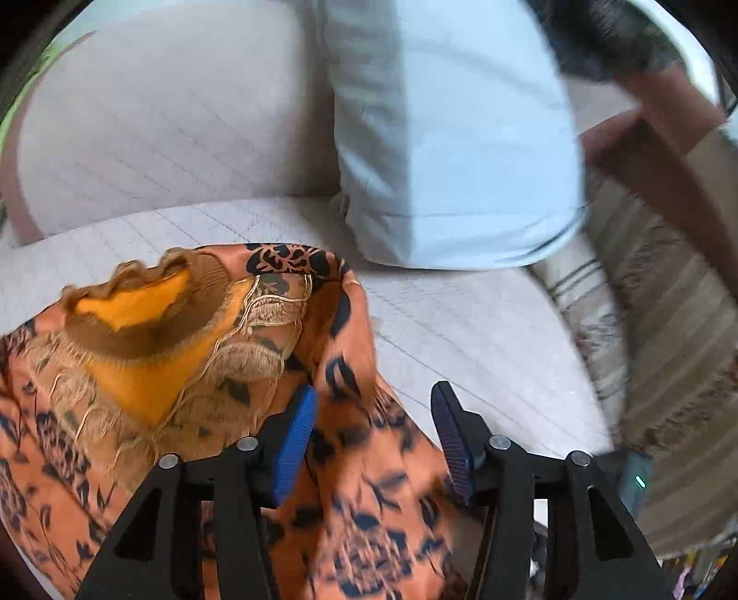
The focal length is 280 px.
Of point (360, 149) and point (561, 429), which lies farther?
point (561, 429)

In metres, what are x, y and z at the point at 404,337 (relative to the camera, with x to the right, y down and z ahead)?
(0.036, 0.025, 0.307)

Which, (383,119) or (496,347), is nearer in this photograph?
(383,119)

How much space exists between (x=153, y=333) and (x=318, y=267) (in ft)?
0.546

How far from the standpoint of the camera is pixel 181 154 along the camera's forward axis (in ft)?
0.813

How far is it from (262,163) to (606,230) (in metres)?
0.567

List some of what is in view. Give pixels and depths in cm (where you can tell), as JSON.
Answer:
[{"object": "striped beige cloth", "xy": [669, 323]}, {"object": "pale checked bed sheet", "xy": [466, 333], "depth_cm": 33.8}, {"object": "light blue pillow", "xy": [443, 139], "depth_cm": 23.8}]

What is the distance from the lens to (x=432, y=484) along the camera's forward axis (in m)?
0.211

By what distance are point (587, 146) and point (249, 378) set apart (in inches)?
25.15

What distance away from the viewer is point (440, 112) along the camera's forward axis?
22.3cm

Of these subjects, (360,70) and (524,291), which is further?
(524,291)

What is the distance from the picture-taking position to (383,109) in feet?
0.655

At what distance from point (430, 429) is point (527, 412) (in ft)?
0.516

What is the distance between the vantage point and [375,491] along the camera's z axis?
19.1cm

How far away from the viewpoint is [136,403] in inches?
6.82

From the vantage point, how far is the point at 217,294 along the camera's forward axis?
0.756ft

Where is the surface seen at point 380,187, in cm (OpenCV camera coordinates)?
(0.9, -11.1, 23.3)

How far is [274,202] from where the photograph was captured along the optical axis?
336mm
